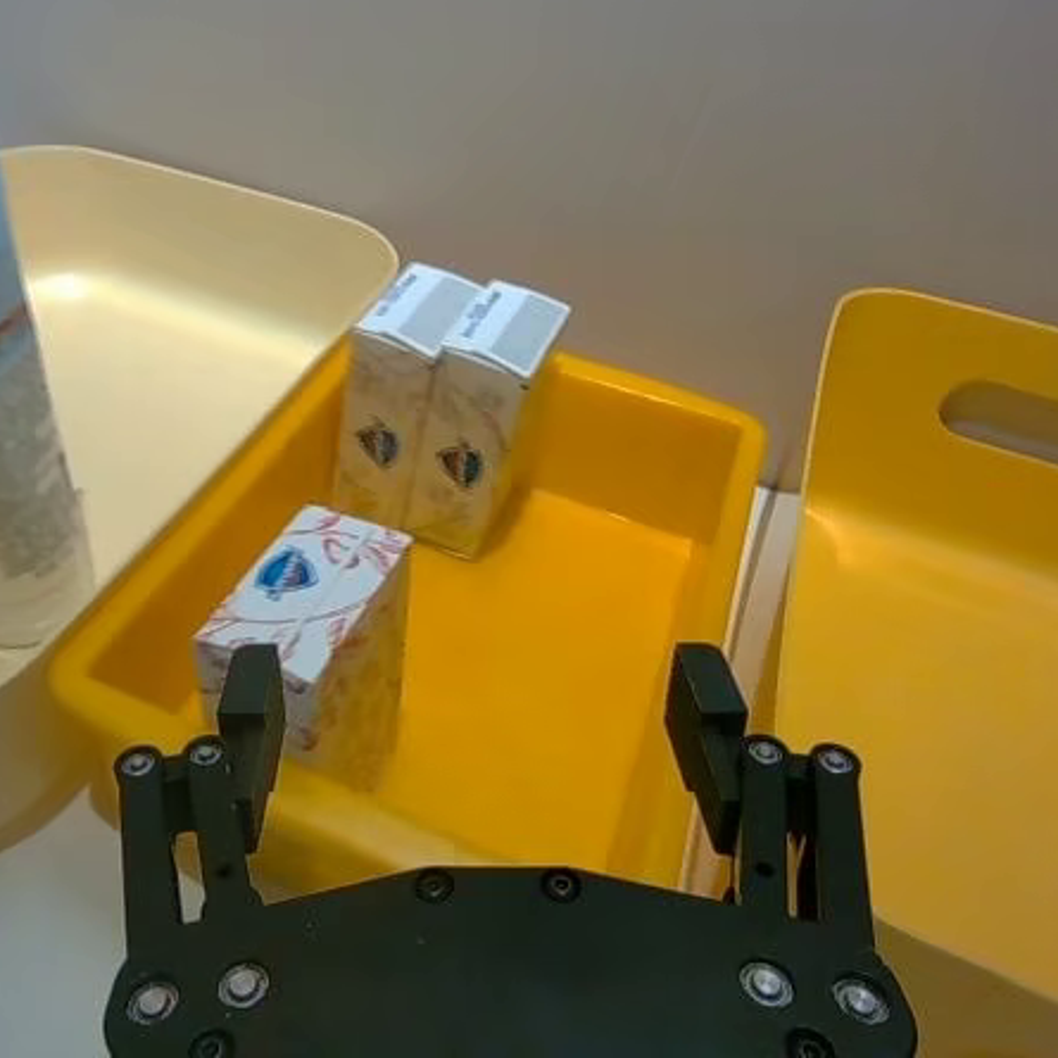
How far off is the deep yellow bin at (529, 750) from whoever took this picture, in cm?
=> 34.1
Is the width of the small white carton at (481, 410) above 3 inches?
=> no
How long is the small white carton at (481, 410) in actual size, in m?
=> 0.114
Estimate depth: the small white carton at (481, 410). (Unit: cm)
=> 35.6
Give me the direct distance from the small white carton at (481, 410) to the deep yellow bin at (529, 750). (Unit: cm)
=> 12.7
